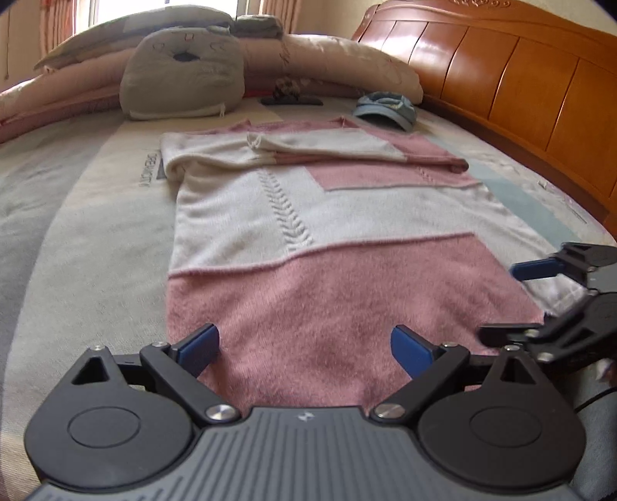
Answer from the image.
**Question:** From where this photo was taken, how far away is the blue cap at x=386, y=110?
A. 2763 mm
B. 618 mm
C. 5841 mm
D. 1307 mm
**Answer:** B

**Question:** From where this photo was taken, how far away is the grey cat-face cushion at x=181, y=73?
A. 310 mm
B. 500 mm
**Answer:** B

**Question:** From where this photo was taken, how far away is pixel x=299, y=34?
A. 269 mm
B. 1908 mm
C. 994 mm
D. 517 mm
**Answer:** B

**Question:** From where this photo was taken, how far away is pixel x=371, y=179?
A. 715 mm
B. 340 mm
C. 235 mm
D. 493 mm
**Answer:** B

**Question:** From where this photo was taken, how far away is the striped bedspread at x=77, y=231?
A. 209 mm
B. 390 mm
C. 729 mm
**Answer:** A

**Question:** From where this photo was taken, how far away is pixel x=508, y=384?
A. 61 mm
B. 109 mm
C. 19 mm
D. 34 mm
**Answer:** A

